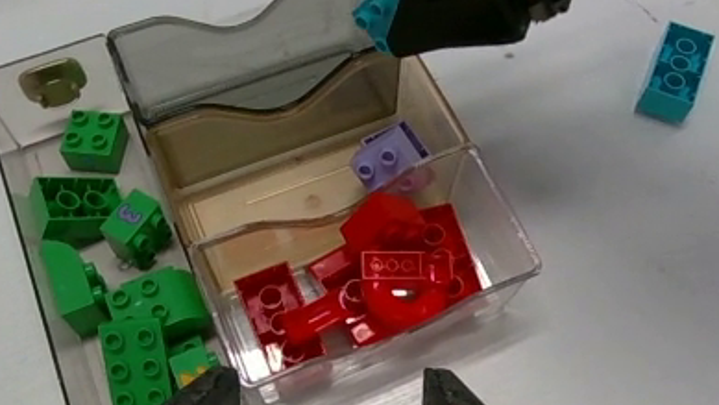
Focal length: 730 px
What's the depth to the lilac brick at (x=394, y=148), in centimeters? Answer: 40.8 centimeters
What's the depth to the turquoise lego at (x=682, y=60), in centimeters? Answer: 47.3 centimeters
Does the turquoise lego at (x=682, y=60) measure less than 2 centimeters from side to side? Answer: no
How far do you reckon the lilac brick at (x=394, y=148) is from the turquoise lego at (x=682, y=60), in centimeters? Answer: 21.7 centimeters
